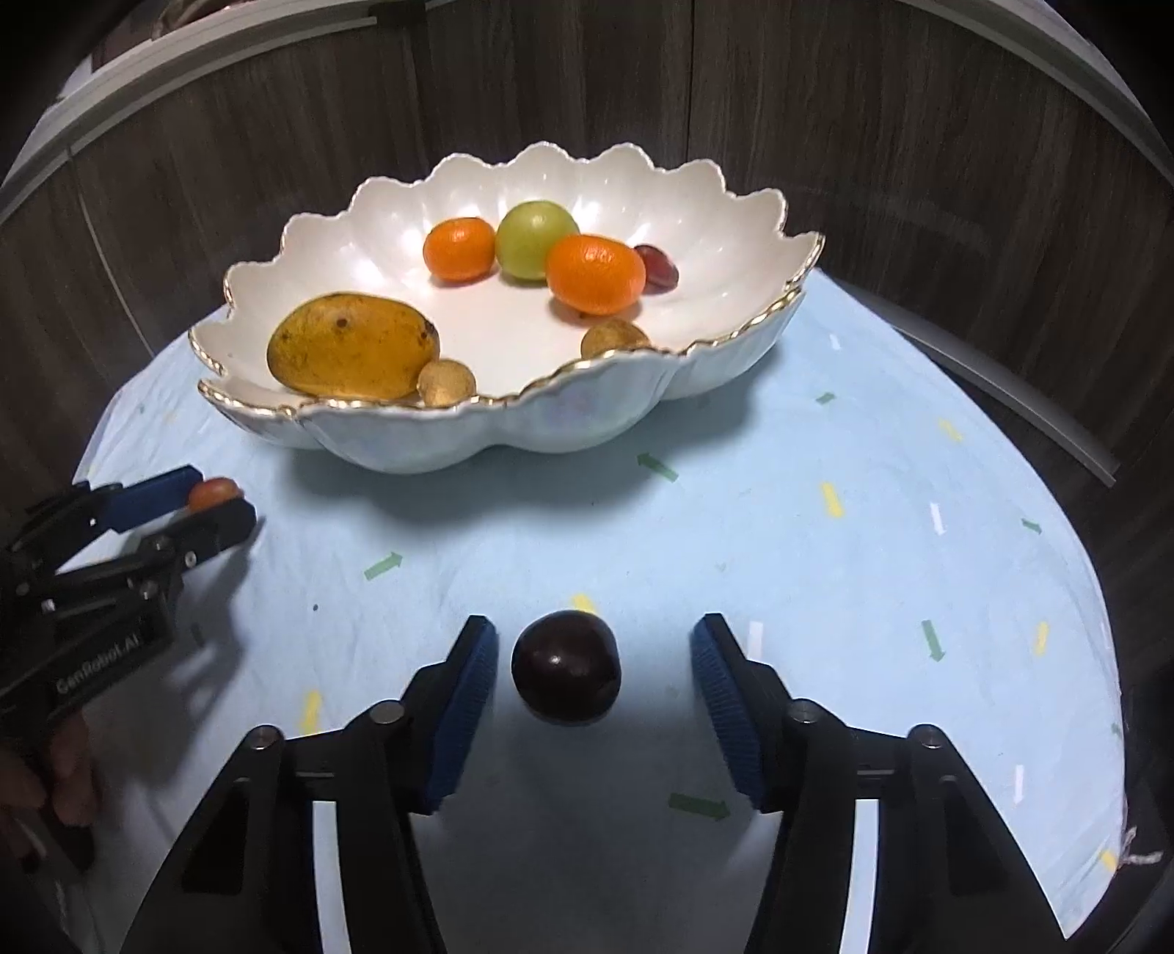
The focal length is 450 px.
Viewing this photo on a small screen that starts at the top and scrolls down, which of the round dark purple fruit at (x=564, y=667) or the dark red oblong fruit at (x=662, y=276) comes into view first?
the dark red oblong fruit
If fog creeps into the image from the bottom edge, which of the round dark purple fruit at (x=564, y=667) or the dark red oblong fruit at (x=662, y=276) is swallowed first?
the round dark purple fruit
